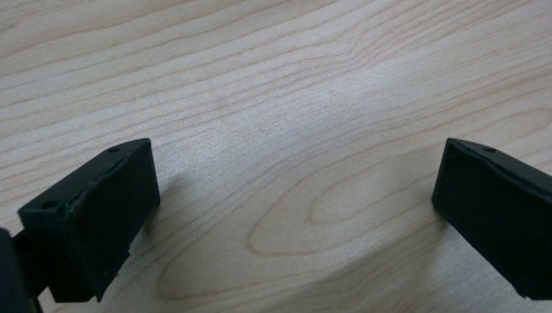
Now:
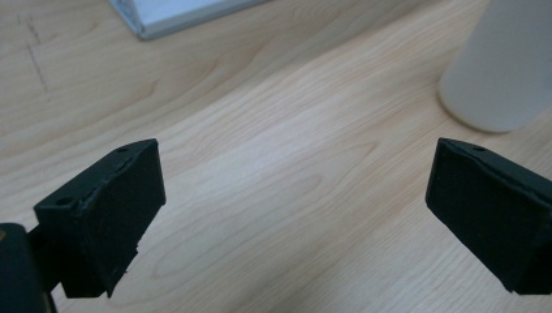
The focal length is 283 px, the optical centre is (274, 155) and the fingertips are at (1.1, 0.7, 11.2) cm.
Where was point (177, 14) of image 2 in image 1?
out of view
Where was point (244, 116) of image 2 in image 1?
[421, 8]
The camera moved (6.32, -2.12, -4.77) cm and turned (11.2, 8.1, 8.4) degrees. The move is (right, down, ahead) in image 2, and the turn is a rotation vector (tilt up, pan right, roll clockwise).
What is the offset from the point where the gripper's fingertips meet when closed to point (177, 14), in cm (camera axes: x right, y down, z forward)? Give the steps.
In image 1: out of view, so can't triangulate
Depth by eye ≈ 24.2 cm
Right of the camera ≈ -8.4 cm
Down from the camera ≈ -12.2 cm
From the fingertips = (right, down, depth) − fingertips = (-8.4, -12.2, 24.2) − (1.1, 0.7, 11.2) = (-9.5, -12.9, 13.0) cm
Between the fingers? no
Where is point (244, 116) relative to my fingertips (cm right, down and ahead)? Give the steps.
In image 1: (421, 8)
Lens distortion: small
Without the rotation = (421, 8) rotated by (-11.2, -8.1, -8.4) degrees = (348, 64)
Shift in x = 348 − 244 = 104 px
Pixels from centre = 348 − 274 = 74 px
Depth = (focal length × move right − pixels from centre × move ahead) ÷ shift = (283 × 6.32 − 74 × (-4.77)) ÷ 104 = (1788.56 − (-352.98)) ÷ 104 = 2141.54 ÷ 104 = 20.6 cm
Right of the camera = (x − centre x) × depth ÷ focal length = (244 − 274) × 20.6 ÷ 283 = -2.2 cm
Down from the camera = (y − centre y) × depth ÷ focal length = (116 − 155) × 20.6 ÷ 283 = -2.8 cm
From the fingertips = (right, down, depth) − fingertips = (-2.2, -2.8, 20.6) − (1.1, 0.7, 11.2) = (-3.3, -3.5, 9.4) cm
Between the fingers? no
